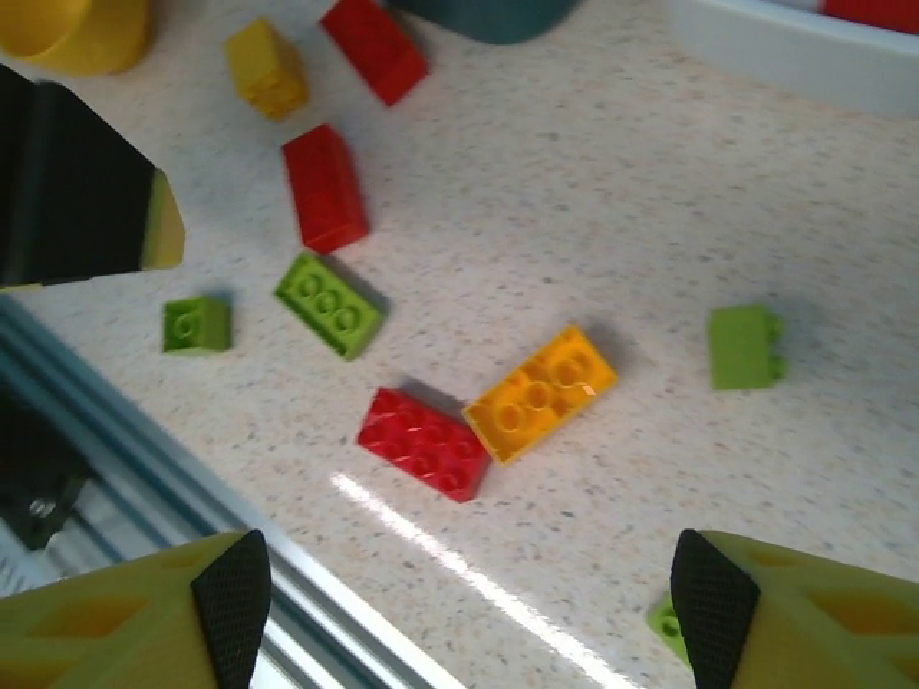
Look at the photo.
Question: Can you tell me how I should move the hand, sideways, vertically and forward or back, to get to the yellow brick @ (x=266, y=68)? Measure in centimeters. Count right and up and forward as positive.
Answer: -11.4, 7.6, 28.6

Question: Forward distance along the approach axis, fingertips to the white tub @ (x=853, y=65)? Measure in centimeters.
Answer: 15.2

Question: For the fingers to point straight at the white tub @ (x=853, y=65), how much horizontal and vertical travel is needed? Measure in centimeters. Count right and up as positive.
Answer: 13.5, 7.6

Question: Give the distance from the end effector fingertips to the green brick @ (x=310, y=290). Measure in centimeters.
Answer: 24.7

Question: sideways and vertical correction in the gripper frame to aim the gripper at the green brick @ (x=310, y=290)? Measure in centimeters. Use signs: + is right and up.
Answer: -8.7, -3.7

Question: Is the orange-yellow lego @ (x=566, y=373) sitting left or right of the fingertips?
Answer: right

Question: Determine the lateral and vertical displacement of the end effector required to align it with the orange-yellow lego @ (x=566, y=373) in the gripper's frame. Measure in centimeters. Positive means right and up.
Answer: 4.4, -4.6

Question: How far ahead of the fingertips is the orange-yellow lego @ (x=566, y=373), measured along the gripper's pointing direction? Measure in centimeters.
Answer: 14.8

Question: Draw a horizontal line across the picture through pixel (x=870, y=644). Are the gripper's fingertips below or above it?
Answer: above

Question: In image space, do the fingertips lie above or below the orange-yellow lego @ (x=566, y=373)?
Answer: below

